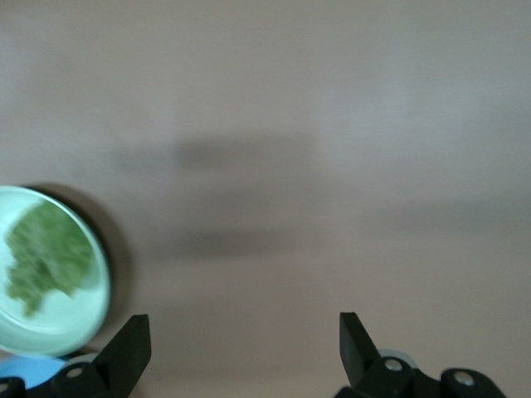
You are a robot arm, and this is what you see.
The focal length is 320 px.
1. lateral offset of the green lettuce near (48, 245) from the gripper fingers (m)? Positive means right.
-0.228
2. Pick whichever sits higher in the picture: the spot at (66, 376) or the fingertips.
the fingertips
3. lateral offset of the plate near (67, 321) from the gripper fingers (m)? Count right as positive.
-0.222
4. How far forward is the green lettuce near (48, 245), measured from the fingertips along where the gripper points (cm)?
18.8
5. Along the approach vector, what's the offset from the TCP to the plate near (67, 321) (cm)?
20.1
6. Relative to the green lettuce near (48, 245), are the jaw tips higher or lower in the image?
lower
